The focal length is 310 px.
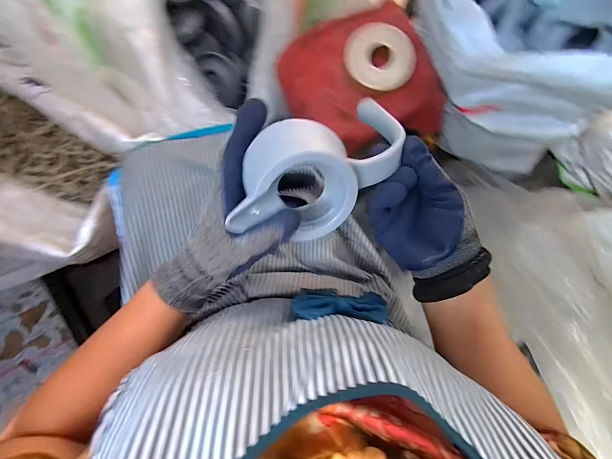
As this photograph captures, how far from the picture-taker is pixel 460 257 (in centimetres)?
26.1

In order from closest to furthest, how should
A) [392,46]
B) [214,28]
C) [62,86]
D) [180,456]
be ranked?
[180,456] < [392,46] < [62,86] < [214,28]

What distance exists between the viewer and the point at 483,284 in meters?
0.28

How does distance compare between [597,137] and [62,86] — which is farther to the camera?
[597,137]

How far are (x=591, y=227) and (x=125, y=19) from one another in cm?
94.7

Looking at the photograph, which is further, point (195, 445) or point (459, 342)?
point (459, 342)

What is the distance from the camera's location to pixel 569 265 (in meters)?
0.52

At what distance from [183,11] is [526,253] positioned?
962 mm

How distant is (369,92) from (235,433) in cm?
49.4

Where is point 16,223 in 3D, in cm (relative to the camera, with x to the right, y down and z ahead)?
(-52.3, -1.1, 55.5)

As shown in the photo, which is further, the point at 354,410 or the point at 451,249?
the point at 451,249

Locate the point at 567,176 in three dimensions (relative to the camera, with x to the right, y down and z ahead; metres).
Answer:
(0.724, -0.147, 0.853)

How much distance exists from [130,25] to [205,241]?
0.56 m

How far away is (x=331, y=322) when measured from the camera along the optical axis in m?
0.25

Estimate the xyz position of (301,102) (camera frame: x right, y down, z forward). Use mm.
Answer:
(-7, -205, 497)

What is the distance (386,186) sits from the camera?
0.873 feet

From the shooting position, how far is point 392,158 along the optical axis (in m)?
0.26

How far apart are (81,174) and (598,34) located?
0.89 m

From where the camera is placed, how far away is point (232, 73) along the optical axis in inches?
31.53

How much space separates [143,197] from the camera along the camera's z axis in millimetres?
401

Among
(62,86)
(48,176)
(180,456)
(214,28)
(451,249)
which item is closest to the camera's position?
(180,456)

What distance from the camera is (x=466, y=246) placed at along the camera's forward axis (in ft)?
0.86

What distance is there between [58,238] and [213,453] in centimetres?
57.8
